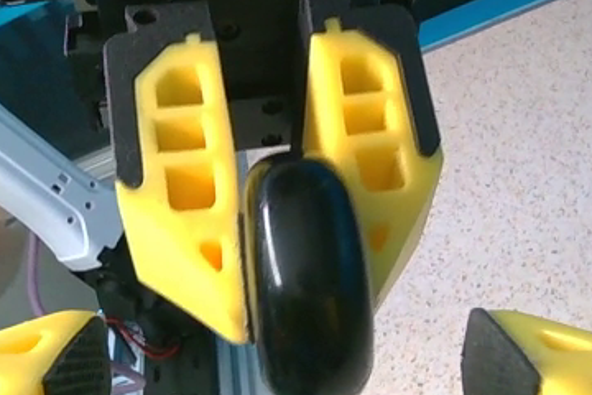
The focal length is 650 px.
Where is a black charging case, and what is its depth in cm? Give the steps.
Location: (308, 278)
Endpoints: (249, 290), (367, 276)
Apparent size = sqrt((367 - 249)**2 + (290 - 276)**2) = 119 px
True size ~ 2.1 cm
Distance = focal length * true size / apparent size = 650 * 2.1 / 119 = 11.5 cm
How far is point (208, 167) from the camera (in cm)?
13.7
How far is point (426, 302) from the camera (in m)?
0.542
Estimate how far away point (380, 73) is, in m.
0.152
